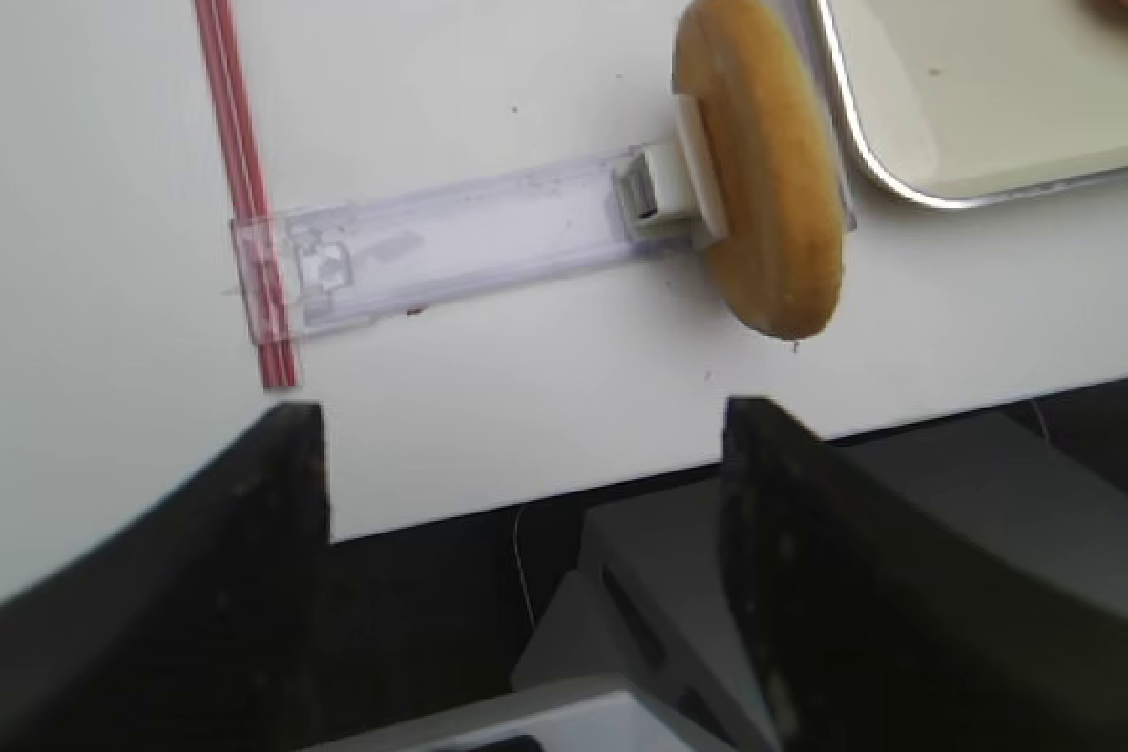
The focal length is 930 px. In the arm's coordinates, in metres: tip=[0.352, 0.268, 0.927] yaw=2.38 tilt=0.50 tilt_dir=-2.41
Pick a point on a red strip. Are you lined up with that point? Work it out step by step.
Red strip: at (277, 361)
Going straight down, the gripper lands at: (496, 404)
Offset right in the image ≈ -0.067 m
Offset up in the image ≈ 0.014 m
Image right, in the arm's axes = (cos(yaw), sin(yaw)) = (cos(2.38), sin(2.38)) = (-0.724, 0.690)
Image up, in the arm's axes = (-sin(yaw), cos(yaw)) = (-0.690, -0.724)
Move = offset right * image right + offset up * image up = -0.067 * (-0.724, 0.690) + 0.014 * (-0.690, -0.724) = (0.039, -0.056) m
New position = tip + move = (0.352, 0.268) + (0.039, -0.056) = (0.391, 0.212) m
Distance to move = sqrt(0.039^2 + (-0.056)^2) = 0.068 m
Lined up (within 0.02 m)? 0.068 >= 0.02, so no
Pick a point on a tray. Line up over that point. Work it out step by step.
Tray: at (978, 46)
Going straight down, the gripper lands at: (496, 404)
Offset right in the image ≈ 0.158 m
Offset up in the image ≈ 0.115 m
Image right, in the arm's axes = (cos(yaw), sin(yaw)) = (cos(2.38), sin(2.38)) = (-0.724, 0.690)
Image up, in the arm's axes = (-sin(yaw), cos(yaw)) = (-0.690, -0.724)
Move = offset right * image right + offset up * image up = 0.158 * (-0.724, 0.690) + 0.115 * (-0.690, -0.724) = (-0.194, 0.026) m
New position = tip + move = (0.352, 0.268) + (-0.194, 0.026) = (0.158, 0.294) m
Distance to move = sqrt((-0.194)^2 + 0.026^2) = 0.196 m
Lined up already (within 0.02 m)? 0.196 >= 0.02, so no
